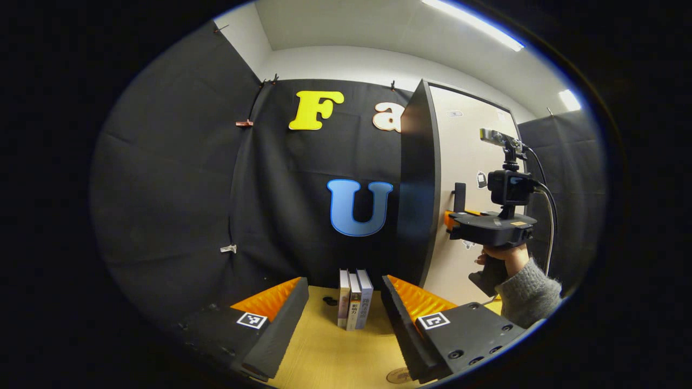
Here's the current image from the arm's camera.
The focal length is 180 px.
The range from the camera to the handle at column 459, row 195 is 33.0 cm.
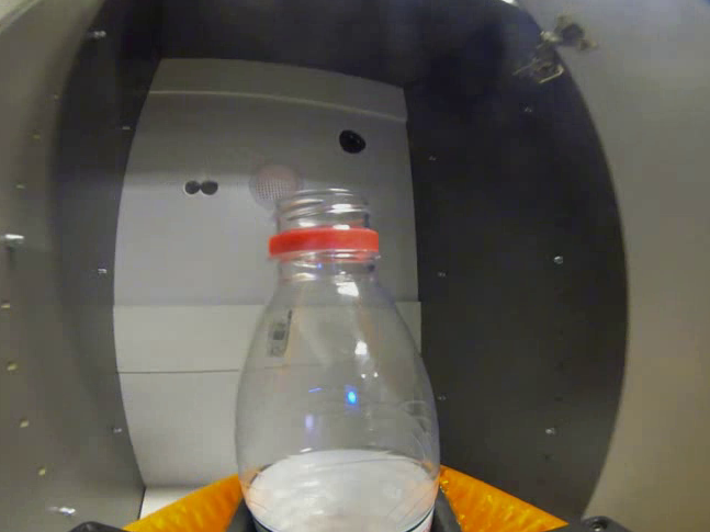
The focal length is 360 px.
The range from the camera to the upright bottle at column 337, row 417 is 8.3 cm.
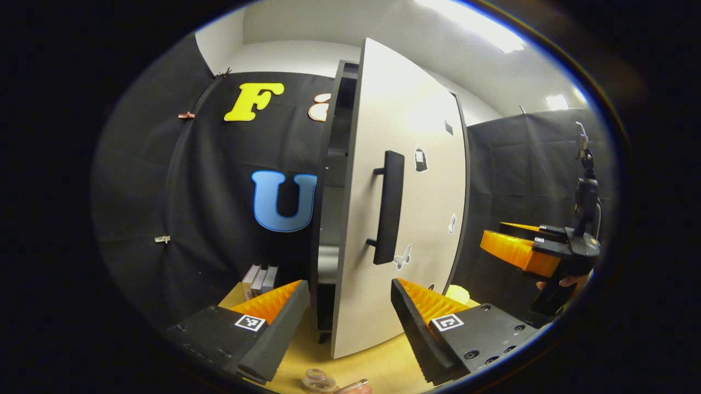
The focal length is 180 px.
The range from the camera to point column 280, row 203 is 75.6 cm.
